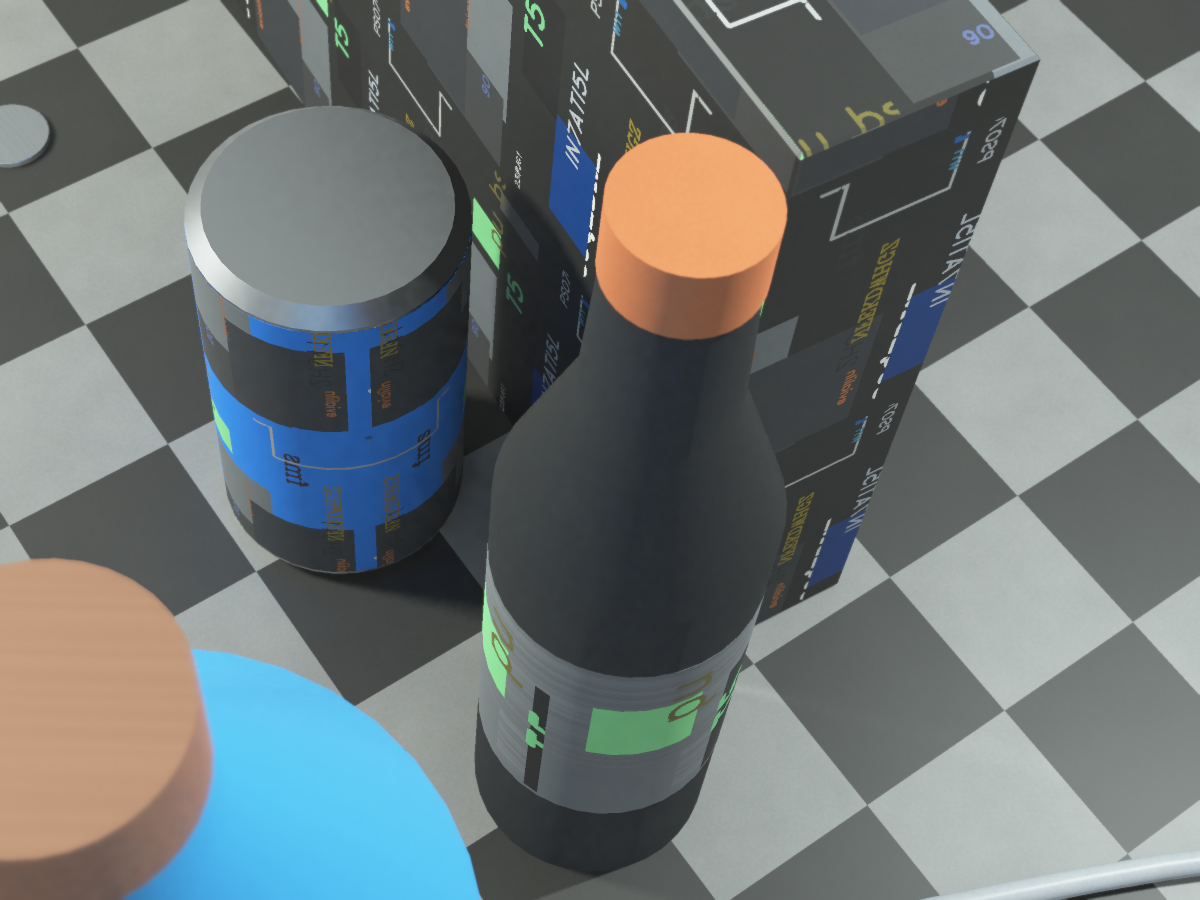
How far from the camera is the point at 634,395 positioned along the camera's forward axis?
1.127 ft

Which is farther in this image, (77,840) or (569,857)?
(569,857)

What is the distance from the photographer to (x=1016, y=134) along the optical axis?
64.3 cm

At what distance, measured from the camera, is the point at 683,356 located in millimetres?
332

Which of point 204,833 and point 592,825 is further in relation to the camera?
point 592,825

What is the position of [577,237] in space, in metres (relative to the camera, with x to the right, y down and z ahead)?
(-0.005, -0.050, 0.463)

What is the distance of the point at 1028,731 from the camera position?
1.740 ft

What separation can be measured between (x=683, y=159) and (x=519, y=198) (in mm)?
166

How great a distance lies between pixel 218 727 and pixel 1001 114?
227 mm

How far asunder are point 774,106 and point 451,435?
178mm

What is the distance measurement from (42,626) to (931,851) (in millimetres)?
365

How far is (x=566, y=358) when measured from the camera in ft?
1.654

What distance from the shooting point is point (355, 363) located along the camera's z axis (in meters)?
0.450

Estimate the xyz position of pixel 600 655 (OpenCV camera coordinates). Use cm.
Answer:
(0.0, 4.1, 39.6)

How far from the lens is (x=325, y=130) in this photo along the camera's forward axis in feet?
1.519

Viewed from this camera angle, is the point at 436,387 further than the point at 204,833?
Yes

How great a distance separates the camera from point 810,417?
447mm
